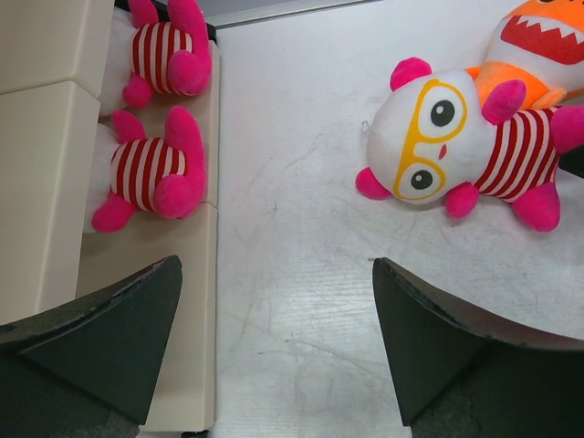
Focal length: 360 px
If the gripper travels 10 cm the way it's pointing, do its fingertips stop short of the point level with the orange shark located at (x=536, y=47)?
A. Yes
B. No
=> A. Yes
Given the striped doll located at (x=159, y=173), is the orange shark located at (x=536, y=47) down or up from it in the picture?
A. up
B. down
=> A. up
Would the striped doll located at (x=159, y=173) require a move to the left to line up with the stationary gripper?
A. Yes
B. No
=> B. No
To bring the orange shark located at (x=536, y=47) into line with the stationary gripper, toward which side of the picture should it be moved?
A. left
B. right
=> A. left
